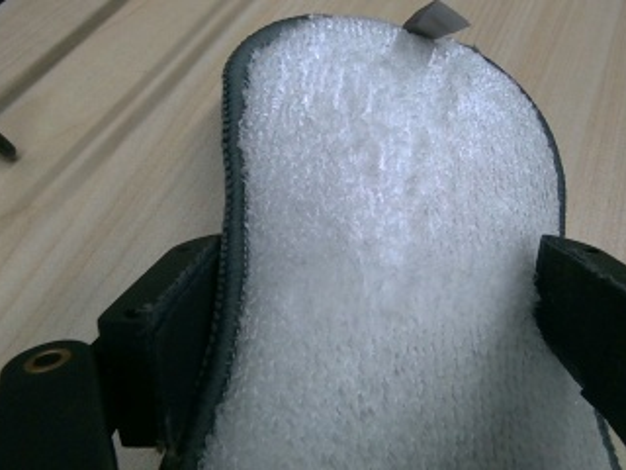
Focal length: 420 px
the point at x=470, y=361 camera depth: 8.4 centimeters.
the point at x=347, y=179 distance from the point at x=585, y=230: 7.9 centimeters.
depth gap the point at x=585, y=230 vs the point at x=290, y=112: 2.0 centimeters.
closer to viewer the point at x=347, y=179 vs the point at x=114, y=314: The point at x=114, y=314.
